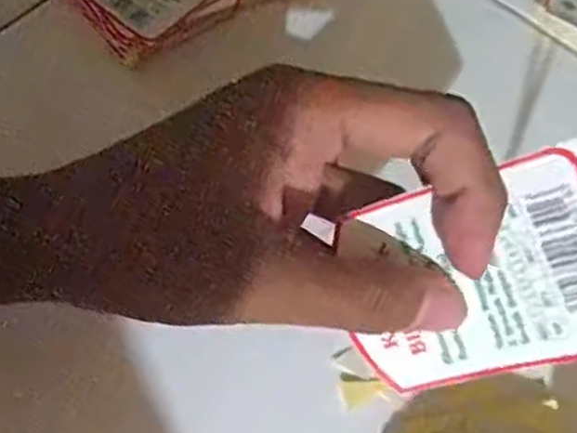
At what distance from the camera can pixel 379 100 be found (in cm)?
20.0

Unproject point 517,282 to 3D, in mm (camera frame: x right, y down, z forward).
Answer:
(59, 18, 215)

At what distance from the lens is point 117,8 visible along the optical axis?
308mm

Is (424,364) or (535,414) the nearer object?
(424,364)

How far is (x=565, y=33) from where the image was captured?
0.400m

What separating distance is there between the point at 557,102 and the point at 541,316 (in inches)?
7.54

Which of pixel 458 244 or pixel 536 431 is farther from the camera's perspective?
pixel 536 431

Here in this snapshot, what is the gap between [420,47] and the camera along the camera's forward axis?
0.377m

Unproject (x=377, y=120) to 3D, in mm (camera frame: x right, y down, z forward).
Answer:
(22, -26, 200)

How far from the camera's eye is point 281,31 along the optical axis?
0.356m

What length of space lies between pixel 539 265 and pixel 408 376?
48 millimetres

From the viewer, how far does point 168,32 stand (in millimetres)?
314

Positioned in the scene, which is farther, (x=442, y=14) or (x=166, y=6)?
(x=442, y=14)

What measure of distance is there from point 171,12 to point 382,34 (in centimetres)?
11.4

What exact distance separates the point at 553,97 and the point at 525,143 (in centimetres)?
3.3

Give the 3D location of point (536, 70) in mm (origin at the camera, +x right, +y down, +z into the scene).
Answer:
(116, -73, 388)

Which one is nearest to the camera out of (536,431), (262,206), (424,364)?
(262,206)

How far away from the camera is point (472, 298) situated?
21.8 cm

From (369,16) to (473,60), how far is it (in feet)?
0.179

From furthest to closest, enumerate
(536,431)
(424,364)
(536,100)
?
(536,100) → (536,431) → (424,364)

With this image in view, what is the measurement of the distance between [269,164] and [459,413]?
0.142m

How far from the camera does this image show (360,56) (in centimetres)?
36.6

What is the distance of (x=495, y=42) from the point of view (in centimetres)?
39.0
